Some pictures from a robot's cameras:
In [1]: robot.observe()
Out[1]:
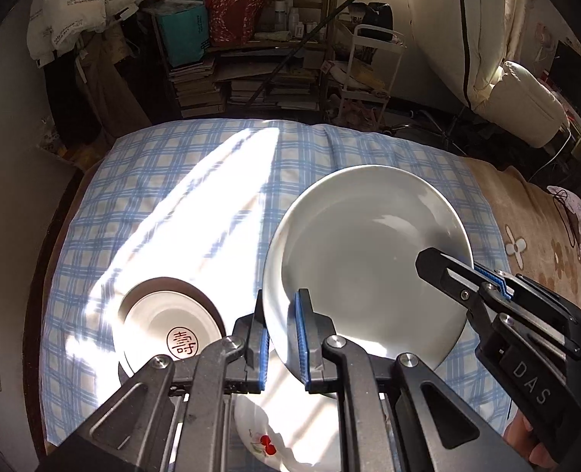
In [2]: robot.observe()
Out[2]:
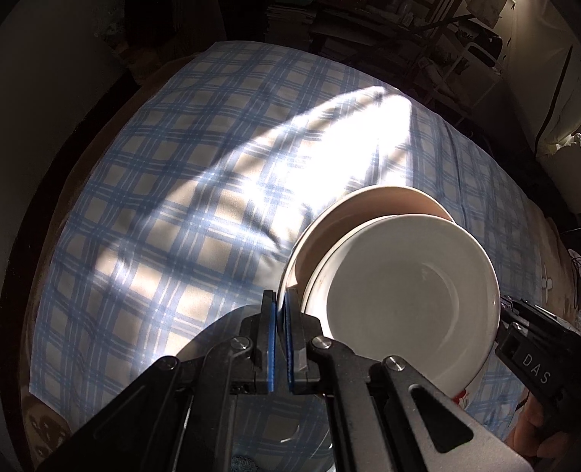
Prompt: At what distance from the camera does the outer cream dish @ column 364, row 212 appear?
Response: 5.1 in

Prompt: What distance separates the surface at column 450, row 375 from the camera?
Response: 4.0 in

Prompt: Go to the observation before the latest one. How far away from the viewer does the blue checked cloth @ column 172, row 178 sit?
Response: 14.2 in

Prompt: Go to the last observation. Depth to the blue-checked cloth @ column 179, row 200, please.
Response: 8.8 in

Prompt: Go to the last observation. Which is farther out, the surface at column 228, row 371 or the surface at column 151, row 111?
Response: the surface at column 151, row 111

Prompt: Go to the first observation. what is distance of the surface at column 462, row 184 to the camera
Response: 15.3 in

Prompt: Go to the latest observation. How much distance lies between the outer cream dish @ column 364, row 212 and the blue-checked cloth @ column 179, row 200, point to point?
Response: 7.3 in

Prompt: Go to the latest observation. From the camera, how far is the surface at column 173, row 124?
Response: 10.3 in

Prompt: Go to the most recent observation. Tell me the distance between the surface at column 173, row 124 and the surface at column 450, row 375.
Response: 15.0 in

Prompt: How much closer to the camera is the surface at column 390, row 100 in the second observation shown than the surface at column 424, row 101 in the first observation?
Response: 30.6 in

